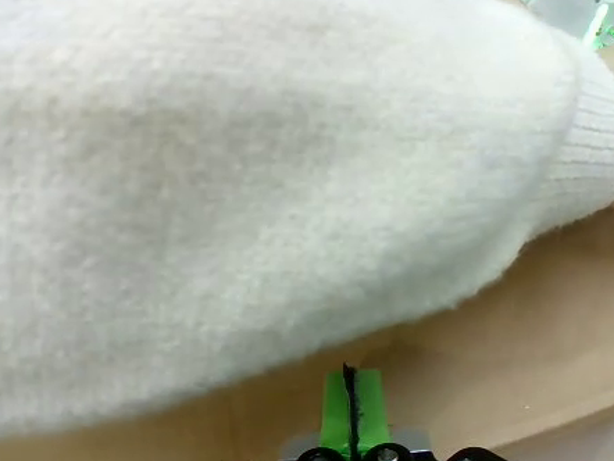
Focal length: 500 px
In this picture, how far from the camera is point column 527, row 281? Approx. 18.5 centimeters
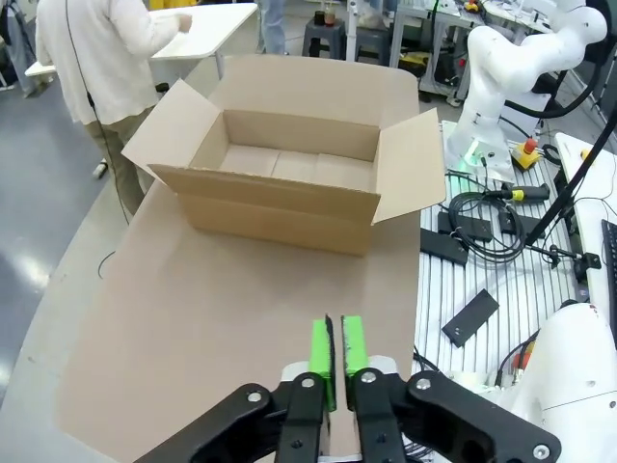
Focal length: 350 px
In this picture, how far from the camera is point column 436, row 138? Approx. 56.9 centimeters
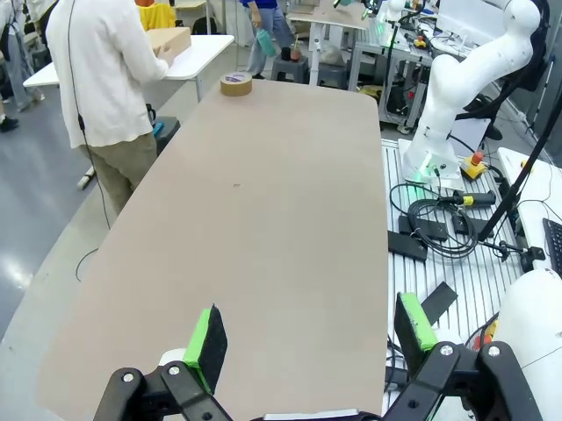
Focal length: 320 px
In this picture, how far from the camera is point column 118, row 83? Approx. 94.5 centimeters
